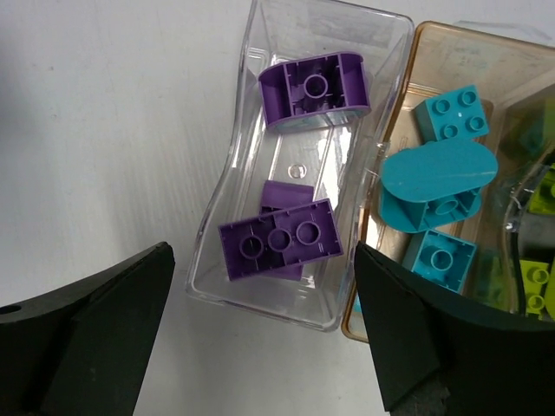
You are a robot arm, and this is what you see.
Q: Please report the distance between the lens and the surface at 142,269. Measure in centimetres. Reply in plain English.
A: The scene depth at the surface at 142,269 is 11.6 centimetres.
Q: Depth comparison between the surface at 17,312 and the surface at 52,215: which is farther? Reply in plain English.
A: Comparing the surface at 52,215 and the surface at 17,312, the more distant object is the surface at 52,215.
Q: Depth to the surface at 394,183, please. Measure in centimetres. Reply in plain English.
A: The range from the camera to the surface at 394,183 is 18.6 centimetres.
